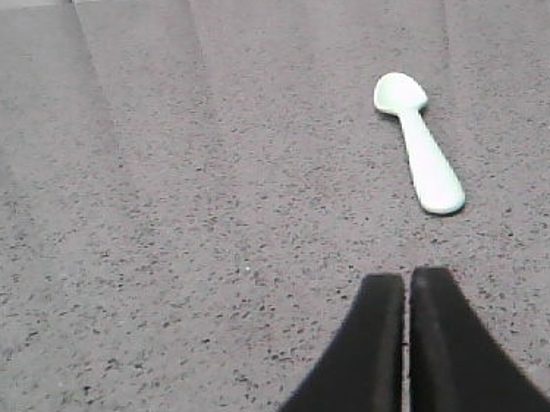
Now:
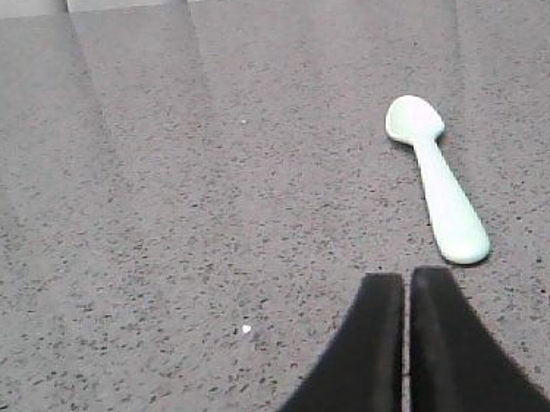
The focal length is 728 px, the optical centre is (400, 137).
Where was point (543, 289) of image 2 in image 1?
[510, 233]
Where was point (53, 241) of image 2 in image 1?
[70, 200]
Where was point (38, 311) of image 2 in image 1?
[60, 257]
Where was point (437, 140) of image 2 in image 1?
[421, 111]
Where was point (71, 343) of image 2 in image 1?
[91, 282]
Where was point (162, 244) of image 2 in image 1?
[170, 201]
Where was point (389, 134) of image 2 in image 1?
[377, 107]
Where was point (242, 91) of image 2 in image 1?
[240, 72]
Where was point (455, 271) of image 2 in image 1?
[433, 220]
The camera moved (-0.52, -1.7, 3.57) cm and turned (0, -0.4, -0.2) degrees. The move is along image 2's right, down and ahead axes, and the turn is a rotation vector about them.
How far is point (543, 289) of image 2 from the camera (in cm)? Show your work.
In image 1: (510, 233)
Lens distortion: small
With the camera's turn undone = (510, 233) rotated by (0, 0.4, 0.2) degrees = (515, 233)
Shift in y = 233 − 289 = -56 px
Pixels from centre = 233 − 137 = 96 px
Depth = (focal length × move down − pixels from centre × move ahead) / shift = (728 × (-1.7) − 96 × 3.57) / (-56) = (-1237.6 − 342.72) / (-56) = -1580.32 / (-56) = 28.2 cm
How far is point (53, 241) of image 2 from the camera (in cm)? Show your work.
In image 1: (70, 200)
Lens distortion: small
With the camera's turn undone = (70, 200) rotated by (0, 0.4, 0.2) degrees = (76, 199)
Shift in y = 199 − 241 = -42 px
Pixels from centre = 199 − 137 = 62 px
Depth = (focal length × move down − pixels from centre × move ahead) / shift = (728 × (-1.7) − 62 × 3.57) / (-42) = (-1237.6 − 221.34) / (-42) = -1458.94 / (-42) = 34.7 cm
